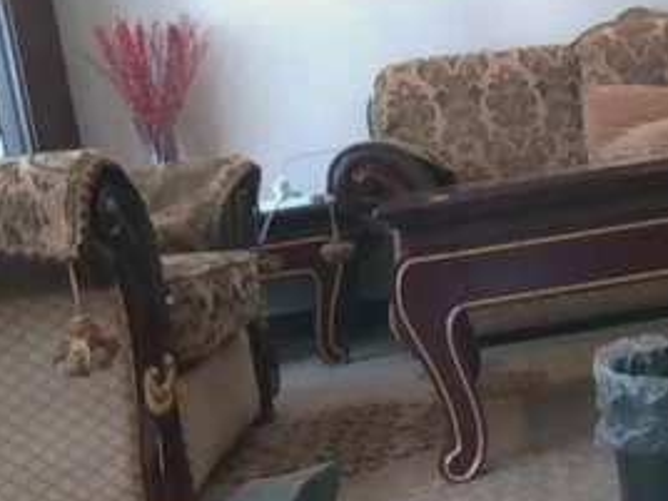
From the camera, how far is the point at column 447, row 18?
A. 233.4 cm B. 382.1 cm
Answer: B.
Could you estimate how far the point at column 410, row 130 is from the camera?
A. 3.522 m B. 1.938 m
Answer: A.
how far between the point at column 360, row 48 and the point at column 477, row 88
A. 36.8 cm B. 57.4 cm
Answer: B.
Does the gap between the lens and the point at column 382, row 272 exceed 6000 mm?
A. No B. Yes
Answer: A.
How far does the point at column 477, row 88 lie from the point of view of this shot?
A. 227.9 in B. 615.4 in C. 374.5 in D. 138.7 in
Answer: D.
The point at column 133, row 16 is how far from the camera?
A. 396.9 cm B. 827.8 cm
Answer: A.
